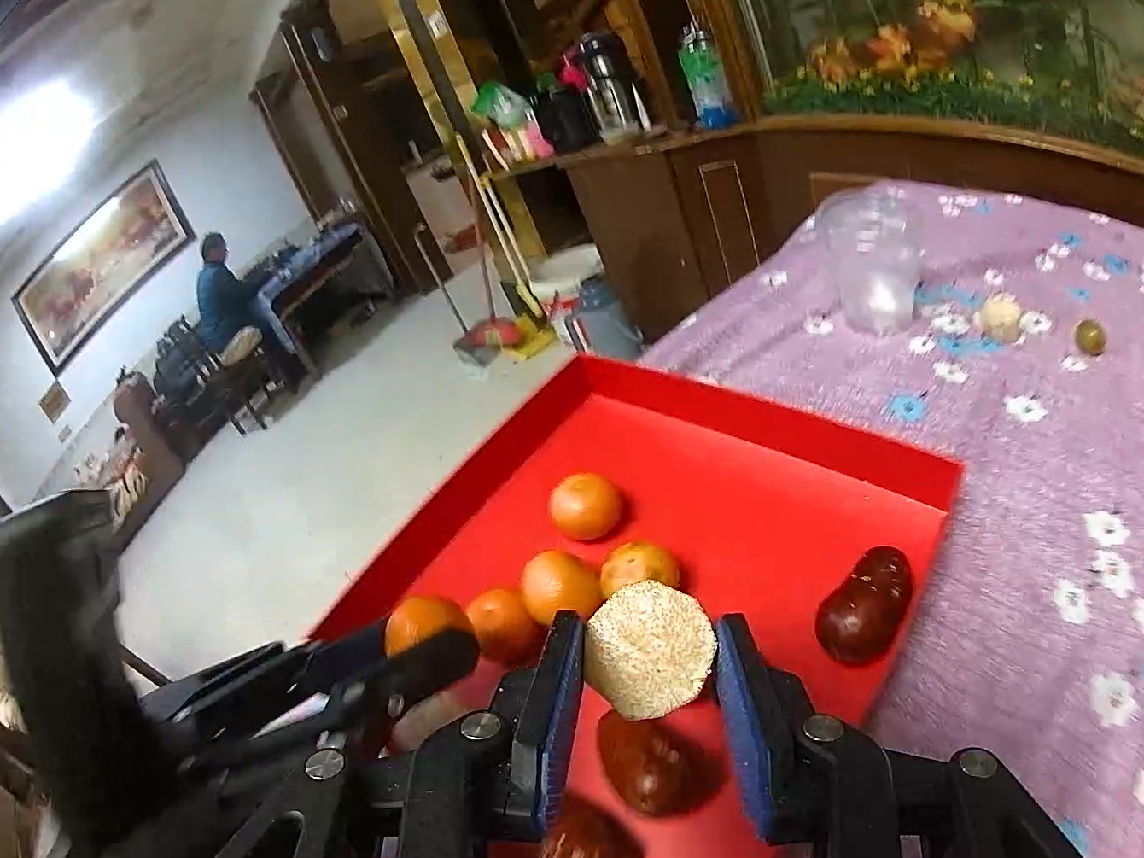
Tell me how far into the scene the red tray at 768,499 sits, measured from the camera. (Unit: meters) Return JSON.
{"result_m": 0.251}

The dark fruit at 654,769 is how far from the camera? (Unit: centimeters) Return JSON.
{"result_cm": 15.7}

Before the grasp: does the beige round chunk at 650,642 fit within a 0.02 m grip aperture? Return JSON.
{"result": false}

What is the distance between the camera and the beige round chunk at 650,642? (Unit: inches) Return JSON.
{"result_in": 4.4}

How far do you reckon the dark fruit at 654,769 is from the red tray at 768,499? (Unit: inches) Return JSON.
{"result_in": 5.6}

